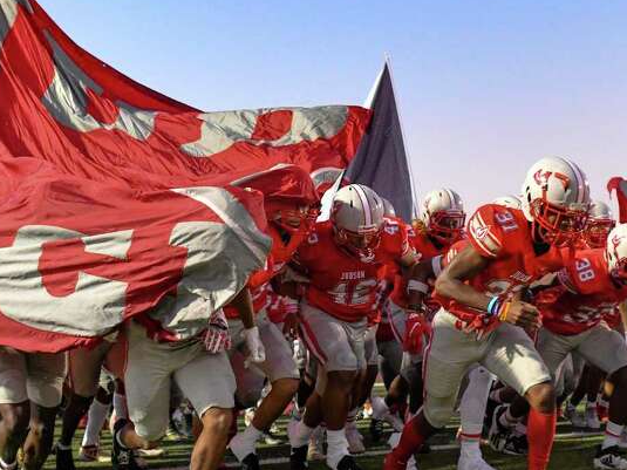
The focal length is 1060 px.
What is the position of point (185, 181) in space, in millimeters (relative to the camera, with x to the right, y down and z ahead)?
(-1031, -436, 8554)

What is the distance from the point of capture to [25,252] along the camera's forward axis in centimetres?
692

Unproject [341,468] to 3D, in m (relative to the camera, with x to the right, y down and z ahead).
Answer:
(0.21, 1.77, 8.09)

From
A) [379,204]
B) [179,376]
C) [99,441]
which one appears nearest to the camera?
[179,376]

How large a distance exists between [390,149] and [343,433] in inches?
452

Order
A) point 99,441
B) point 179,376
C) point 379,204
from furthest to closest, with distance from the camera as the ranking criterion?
point 99,441
point 379,204
point 179,376

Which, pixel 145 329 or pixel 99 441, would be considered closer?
pixel 145 329

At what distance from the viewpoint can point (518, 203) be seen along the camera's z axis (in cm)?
809

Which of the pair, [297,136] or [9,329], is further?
[297,136]

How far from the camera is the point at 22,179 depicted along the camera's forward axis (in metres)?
8.11

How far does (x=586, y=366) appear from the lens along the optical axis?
10.5m

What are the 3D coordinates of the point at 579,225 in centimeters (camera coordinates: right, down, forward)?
(174, -6, 691)

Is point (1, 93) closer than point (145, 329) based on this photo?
No

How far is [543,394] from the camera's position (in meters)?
6.71

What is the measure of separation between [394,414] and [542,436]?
13.1 feet

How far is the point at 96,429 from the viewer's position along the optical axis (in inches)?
383

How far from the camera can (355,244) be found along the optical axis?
8.32 m

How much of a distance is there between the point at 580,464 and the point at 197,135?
14.1 feet

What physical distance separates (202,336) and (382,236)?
2.77 meters

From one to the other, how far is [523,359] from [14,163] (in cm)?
420

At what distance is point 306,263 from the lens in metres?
8.51

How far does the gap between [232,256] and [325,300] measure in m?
2.17

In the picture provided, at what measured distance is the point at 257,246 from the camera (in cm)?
647
